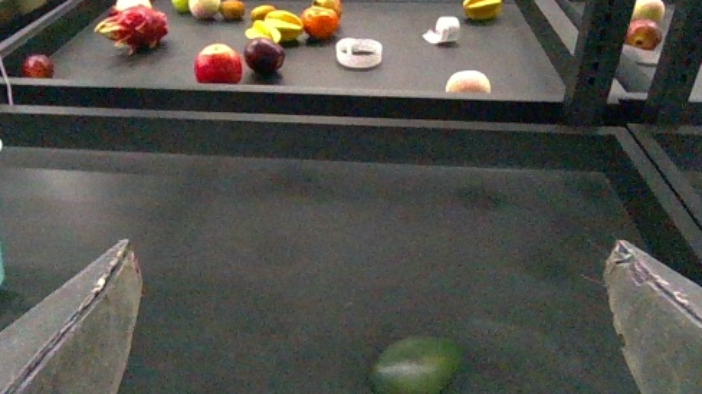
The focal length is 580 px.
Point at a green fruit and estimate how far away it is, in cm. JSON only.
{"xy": [416, 367], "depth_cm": 53.4}
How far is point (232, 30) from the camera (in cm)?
140.1
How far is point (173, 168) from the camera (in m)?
0.900
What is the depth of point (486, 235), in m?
0.745
